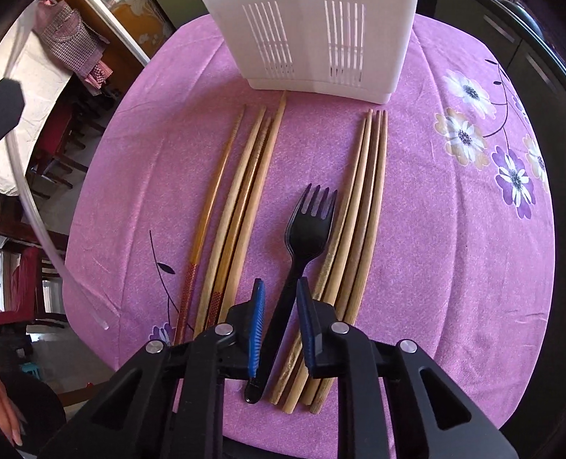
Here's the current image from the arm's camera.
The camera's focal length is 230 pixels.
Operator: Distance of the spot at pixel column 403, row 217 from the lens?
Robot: 140mm
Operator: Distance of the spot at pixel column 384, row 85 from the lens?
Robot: 135mm
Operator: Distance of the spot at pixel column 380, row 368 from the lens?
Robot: 63mm
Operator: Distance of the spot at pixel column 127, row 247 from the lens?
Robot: 177mm
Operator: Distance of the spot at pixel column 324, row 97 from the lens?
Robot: 171mm
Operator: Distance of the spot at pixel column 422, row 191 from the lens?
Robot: 141mm
